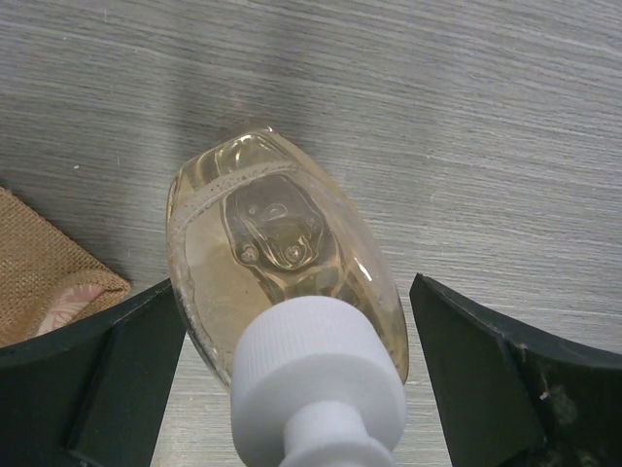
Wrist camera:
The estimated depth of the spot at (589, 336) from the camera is 30 centimeters.
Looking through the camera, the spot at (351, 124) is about 22 centimeters away.
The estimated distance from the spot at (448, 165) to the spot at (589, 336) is 20 centimeters.
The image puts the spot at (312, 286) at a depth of 10 centimeters.
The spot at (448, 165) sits 24 centimeters from the camera.
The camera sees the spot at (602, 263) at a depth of 28 centimeters.
